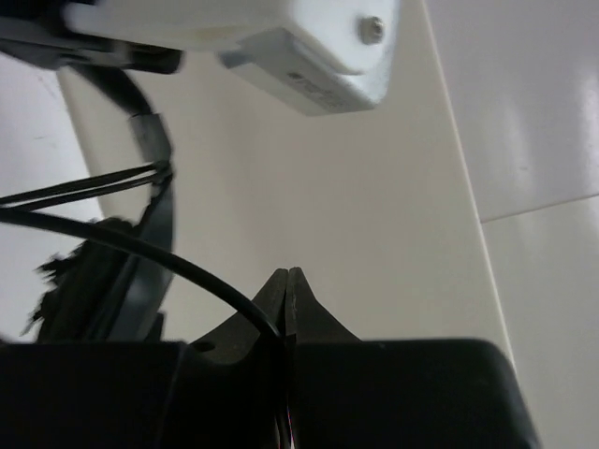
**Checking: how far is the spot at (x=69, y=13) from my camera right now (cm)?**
Looks like 8.1 cm.

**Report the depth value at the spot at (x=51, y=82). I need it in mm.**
553 mm, roughly.

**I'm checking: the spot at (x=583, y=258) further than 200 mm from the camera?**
Yep.

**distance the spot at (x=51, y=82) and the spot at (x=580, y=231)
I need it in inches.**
Straight line: 31.0 in.

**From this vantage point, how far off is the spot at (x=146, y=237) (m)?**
0.190 m or so.

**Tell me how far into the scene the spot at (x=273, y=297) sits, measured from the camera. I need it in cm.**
10.7 cm or so.

